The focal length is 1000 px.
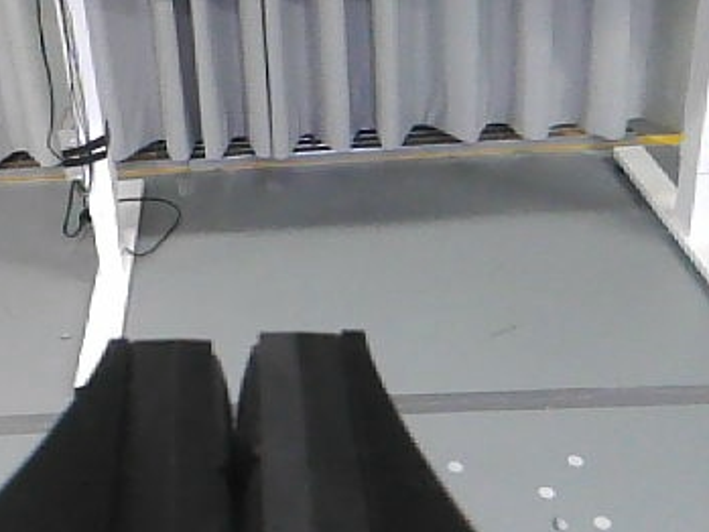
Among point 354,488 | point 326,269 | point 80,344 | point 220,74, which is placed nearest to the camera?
point 354,488

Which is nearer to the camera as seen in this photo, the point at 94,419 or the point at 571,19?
the point at 94,419

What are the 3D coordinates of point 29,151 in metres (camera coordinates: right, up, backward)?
(-0.706, 0.245, -2.118)

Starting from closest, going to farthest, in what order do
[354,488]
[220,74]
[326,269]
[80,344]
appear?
1. [354,488]
2. [80,344]
3. [326,269]
4. [220,74]

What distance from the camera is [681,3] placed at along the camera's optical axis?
207.8 centimetres

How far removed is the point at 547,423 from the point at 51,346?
0.768 meters

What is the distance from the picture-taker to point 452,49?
2.078 metres

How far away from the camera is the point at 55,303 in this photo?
1.714m

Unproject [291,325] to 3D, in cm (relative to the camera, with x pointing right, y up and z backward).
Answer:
(-10.2, -9.7, -164.2)

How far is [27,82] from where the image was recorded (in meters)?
2.016

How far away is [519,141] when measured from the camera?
2.192 m

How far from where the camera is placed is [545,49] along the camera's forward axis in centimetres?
209.5

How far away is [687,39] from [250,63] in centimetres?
88.7

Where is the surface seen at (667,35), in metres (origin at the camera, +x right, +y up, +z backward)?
(0.639, 0.478, -2.130)

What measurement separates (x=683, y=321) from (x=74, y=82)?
3.386ft

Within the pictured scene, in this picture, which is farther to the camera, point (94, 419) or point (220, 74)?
point (220, 74)

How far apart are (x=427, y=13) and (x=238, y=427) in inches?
79.99

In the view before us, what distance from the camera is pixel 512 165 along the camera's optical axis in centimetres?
213.7

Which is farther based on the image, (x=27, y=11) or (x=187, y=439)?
(x=27, y=11)

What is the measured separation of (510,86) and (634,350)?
754mm

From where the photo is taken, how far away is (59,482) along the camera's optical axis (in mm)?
93

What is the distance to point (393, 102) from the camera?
2108 mm
